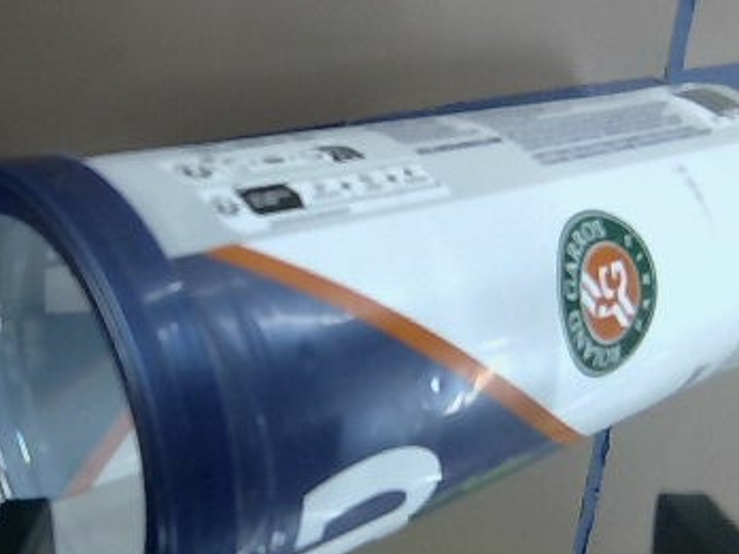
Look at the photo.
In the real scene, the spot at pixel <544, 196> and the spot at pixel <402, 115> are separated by 2.6 inches, point to point.
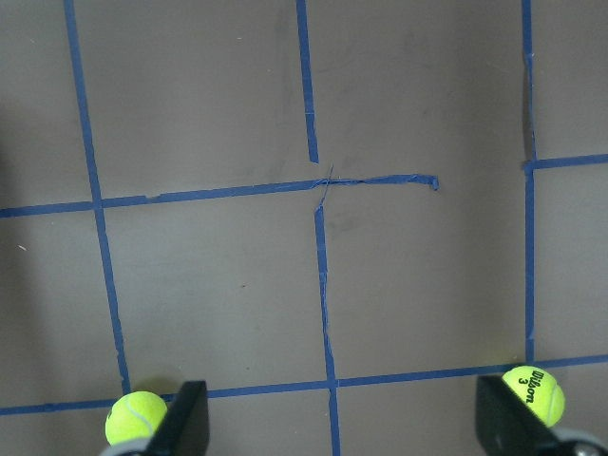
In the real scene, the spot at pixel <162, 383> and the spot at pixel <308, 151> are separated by 12.7 inches, point to point.
